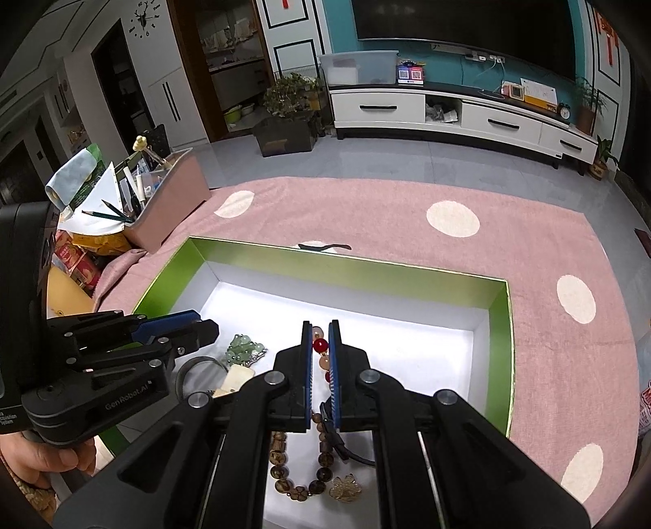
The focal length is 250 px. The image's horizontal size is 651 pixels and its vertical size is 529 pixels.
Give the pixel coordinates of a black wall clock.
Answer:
(143, 19)

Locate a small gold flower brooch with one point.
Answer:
(346,488)

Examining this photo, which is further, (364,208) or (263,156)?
(263,156)

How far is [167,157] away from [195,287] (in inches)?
12.54

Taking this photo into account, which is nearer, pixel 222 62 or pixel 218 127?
pixel 218 127

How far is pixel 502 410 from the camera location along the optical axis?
0.09 m

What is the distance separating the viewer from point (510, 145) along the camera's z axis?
3.839ft

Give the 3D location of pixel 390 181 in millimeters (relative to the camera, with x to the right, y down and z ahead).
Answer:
(102, -123, 347)

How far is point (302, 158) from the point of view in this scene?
1.49m

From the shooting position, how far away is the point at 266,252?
196 mm

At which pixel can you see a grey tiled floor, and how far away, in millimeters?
[407, 159], 1304 millimeters

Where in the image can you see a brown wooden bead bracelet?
(301, 479)

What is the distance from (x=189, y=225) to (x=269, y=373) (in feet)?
1.22

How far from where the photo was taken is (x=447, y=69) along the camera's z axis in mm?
1171

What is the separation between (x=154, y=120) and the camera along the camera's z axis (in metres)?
2.07

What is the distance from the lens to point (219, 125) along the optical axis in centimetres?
221.2

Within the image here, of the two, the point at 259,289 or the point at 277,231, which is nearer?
the point at 259,289

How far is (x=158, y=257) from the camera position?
1.076 ft

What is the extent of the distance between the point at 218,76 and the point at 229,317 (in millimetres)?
3036

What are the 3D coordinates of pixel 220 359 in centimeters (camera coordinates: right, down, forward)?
(-9.4, 8.7, 20.7)

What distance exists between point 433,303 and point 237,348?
0.552 feet
